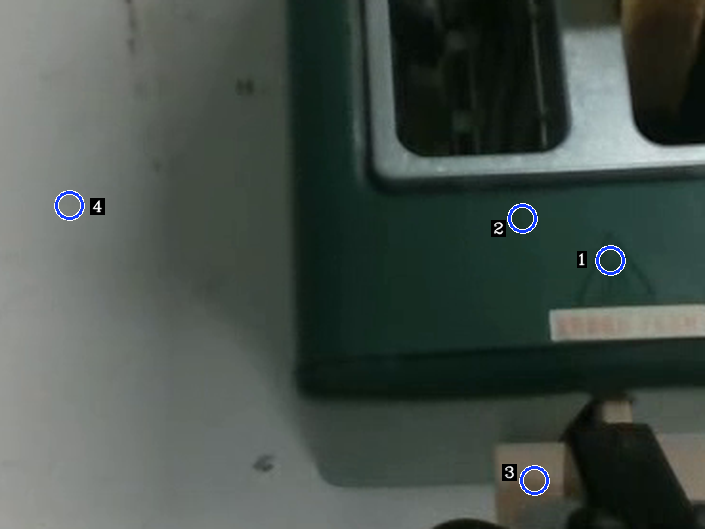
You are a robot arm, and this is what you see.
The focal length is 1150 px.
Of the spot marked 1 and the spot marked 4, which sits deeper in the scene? spot marked 4
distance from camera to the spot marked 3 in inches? 8.8
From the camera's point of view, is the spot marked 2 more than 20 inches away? No
